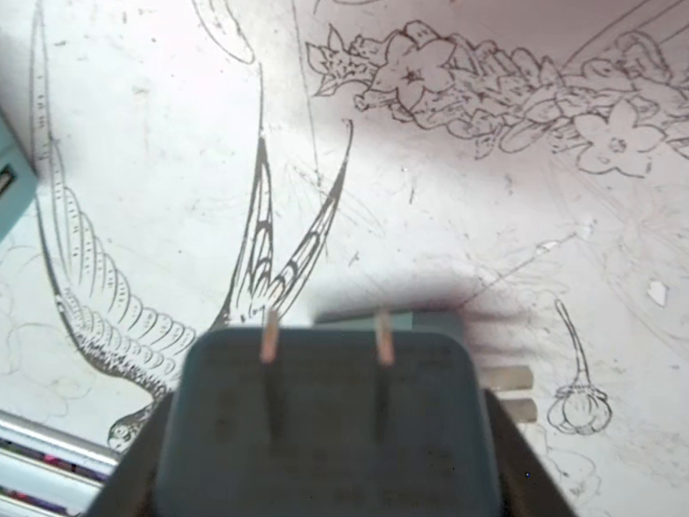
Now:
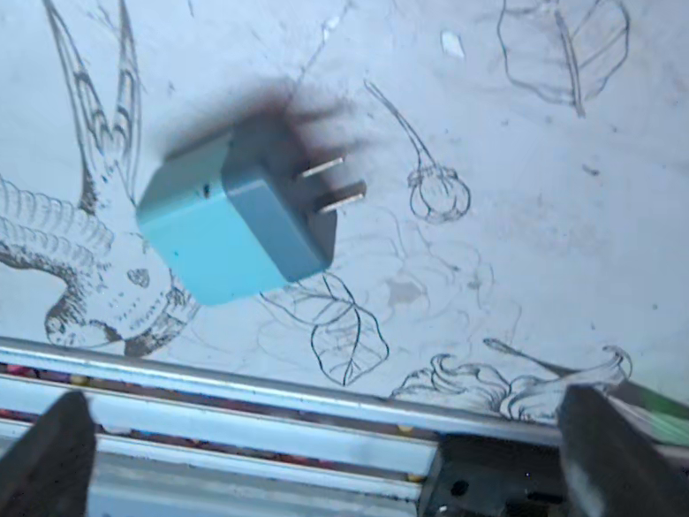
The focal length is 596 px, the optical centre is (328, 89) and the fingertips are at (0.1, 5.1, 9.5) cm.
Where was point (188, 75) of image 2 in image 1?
[379, 251]
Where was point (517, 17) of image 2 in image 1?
out of view
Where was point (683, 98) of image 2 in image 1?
out of view
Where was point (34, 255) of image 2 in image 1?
[130, 367]
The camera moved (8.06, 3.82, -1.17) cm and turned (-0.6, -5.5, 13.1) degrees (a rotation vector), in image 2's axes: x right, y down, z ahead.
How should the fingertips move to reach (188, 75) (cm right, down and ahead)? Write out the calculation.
In image 1: (379, 251)
Lens distortion: small
Corrected for the turn = (379, 251) rotated by (0.6, 5.5, -13.1) degrees = (472, 224)
Disparity in x = 472 - 188 = 284 px
Pixels from centre = 472 - 328 = 144 px
Depth = (focal length · move right - pixels from centre · move ahead) / disparity = (596 · 8.06 - 144 · (-1.17)) / 284 = (4803.76 - (-168.48)) / 284 = 4972.24 / 284 = 17.5 cm
Right of the camera = (x - centre x) · depth / focal length = (188 - 328) · 17.5 / 596 = -4.1 cm
Down from the camera = (y - centre y) · depth / focal length = (75 - 89) · 17.5 / 596 = -0.4 cm
From the fingertips = (right, down, depth) - fingertips = (-4.1, -0.4, 17.5) - (0.1, 5.1, 9.5) = (-4.2, -5.5, 8.0) cm
Between the fingers? no
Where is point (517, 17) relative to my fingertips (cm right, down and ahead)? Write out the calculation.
In image 1: out of view, so can't triangulate
Depth ≈ 16.1 cm
Right of the camera = (x - centre x) · depth / focal length = (517 - 328) · 16.1 / 596 = 5.1 cm
Down from the camera = (y - centre y) · depth / focal length = (17 - 89) · 16.1 / 596 = -1.9 cm
From the fingertips = (right, down, depth) - fingertips = (5.1, -1.9, 16.1) - (0.1, 5.1, 9.5) = (5.0, -7.0, 6.6) cm
Between the fingers? no
